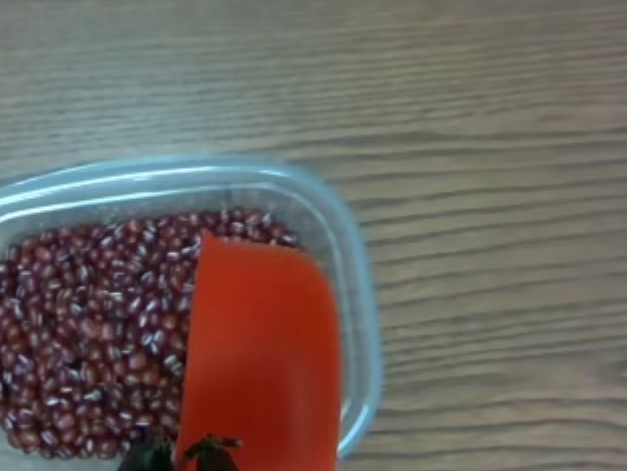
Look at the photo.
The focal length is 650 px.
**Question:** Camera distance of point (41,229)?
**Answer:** 237 millimetres

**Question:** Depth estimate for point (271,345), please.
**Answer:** 114 millimetres

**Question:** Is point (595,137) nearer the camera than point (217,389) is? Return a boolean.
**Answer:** false

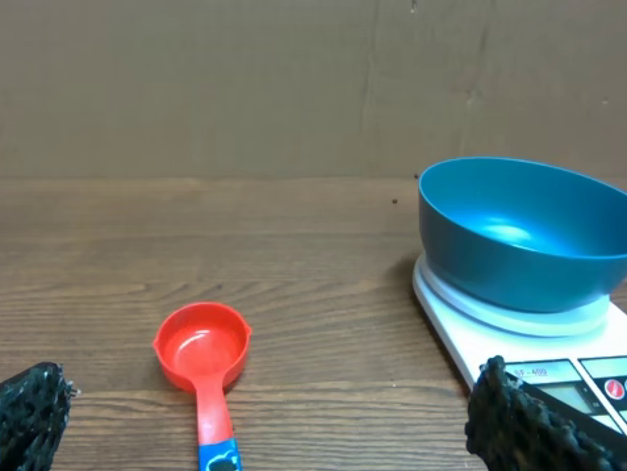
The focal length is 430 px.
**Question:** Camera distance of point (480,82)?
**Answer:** 584 millimetres

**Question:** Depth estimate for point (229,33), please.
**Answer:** 508 millimetres

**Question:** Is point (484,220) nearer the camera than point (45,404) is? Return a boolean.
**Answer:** false

